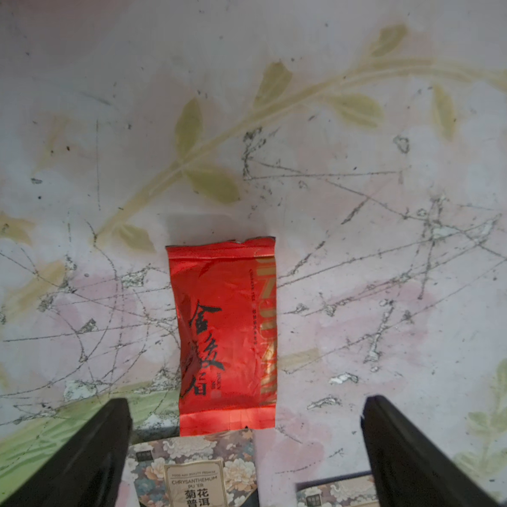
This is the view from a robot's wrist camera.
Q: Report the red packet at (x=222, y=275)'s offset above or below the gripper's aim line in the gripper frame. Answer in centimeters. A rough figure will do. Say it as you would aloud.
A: One centimetre up.
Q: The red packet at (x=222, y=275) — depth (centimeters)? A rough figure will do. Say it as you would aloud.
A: Fifteen centimetres.
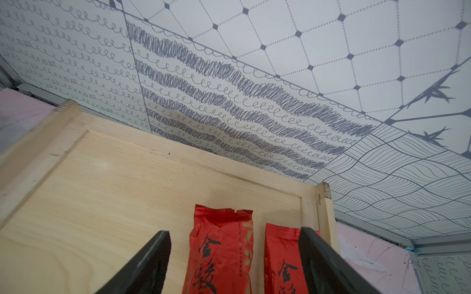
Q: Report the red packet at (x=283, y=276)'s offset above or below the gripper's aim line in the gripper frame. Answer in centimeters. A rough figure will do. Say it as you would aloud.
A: Six centimetres down.
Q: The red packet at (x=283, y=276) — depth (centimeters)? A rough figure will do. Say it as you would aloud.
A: Thirteen centimetres.
